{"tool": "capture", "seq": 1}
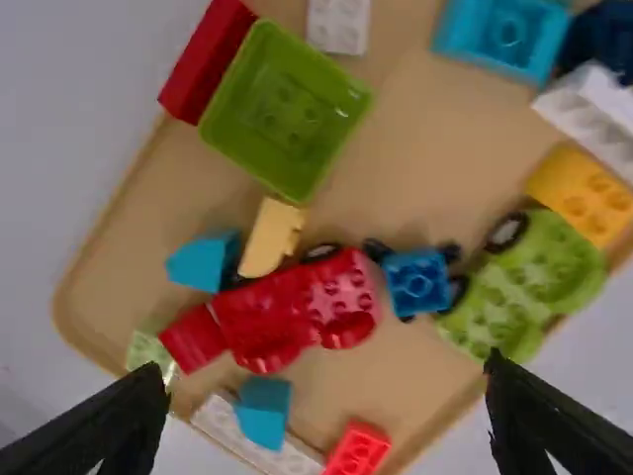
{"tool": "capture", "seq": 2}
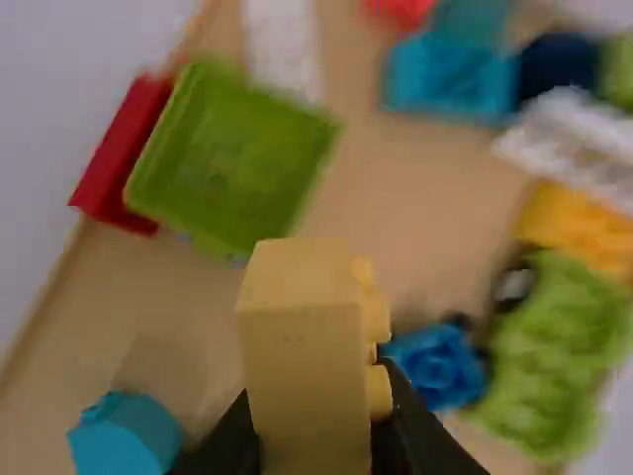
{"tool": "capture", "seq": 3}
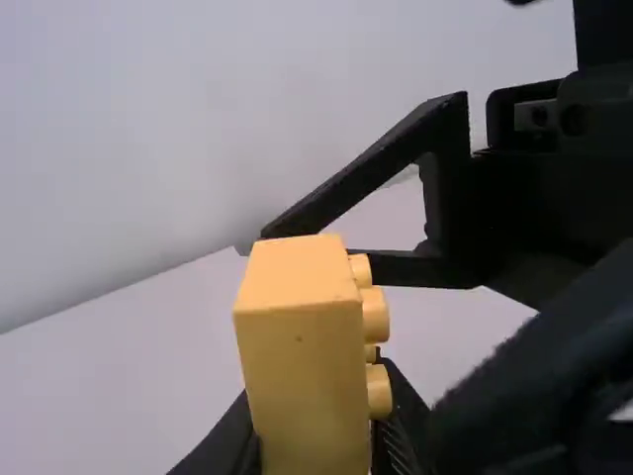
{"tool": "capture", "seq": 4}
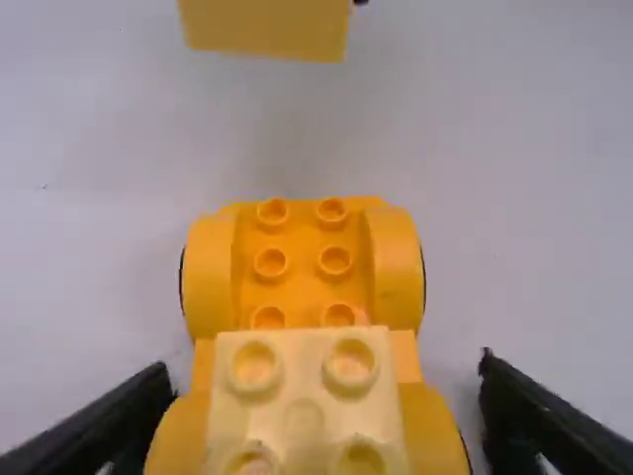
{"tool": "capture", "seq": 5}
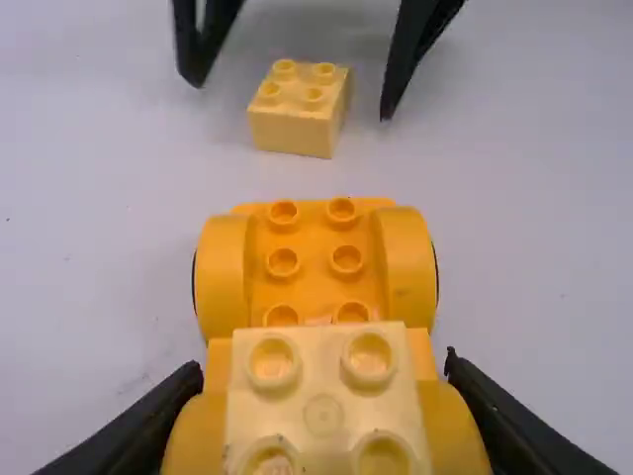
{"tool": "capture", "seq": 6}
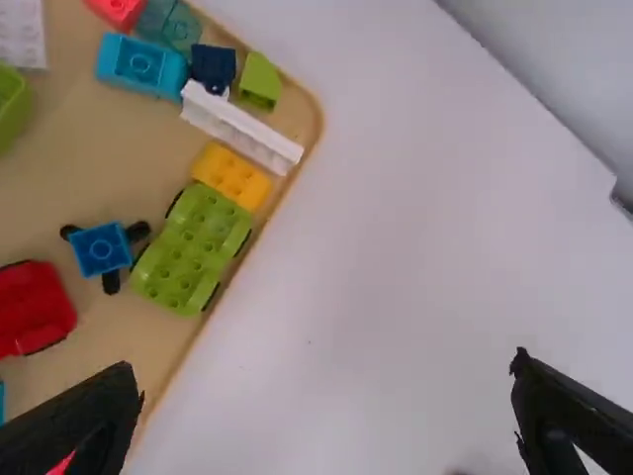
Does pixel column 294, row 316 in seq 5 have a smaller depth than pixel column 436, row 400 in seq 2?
Yes
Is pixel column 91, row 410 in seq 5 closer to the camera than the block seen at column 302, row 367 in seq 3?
No
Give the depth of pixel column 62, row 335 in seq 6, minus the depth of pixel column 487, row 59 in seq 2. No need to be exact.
71 millimetres
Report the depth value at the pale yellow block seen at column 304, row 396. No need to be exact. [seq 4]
About 64 millimetres
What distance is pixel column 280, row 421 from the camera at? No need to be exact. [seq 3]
About 61 millimetres
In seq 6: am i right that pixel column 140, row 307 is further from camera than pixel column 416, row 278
No
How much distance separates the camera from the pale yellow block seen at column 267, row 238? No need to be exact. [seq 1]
About 216 millimetres
